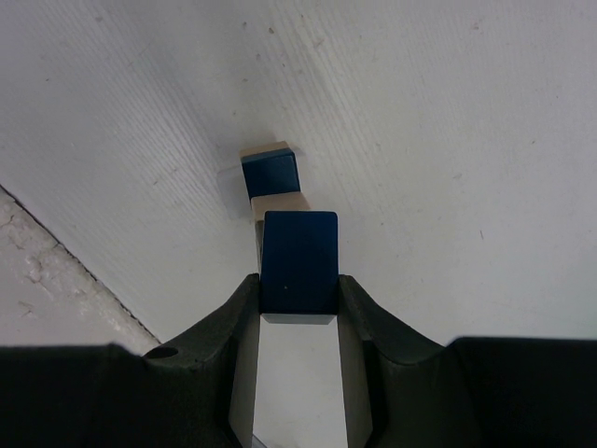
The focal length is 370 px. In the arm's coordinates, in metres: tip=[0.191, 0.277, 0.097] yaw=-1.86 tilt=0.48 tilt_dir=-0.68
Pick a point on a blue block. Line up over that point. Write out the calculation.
Blue block: at (299, 256)
Where the gripper would land: (302, 273)
Gap right in the picture ~ -0.002 m
Gap up in the picture ~ 0.009 m
Picture right, in the arm's axes = (cos(yaw), sin(yaw)) = (cos(-1.86), sin(-1.86)) = (-0.285, -0.958)
Picture up, in the arm's axes = (-sin(yaw), cos(yaw)) = (0.958, -0.285)
Move = gap right * picture right + gap up * picture up = -0.002 * (-0.285, -0.958) + 0.009 * (0.958, -0.285) = (0.009, -0.001) m
New position = tip + move = (0.191, 0.277) + (0.009, -0.001) = (0.200, 0.276) m
Length of the move = sqrt(0.009**2 + (-0.001)**2) = 0.009 m
Lined up already (within 0.02 m)? 0.009 < 0.02, so yes
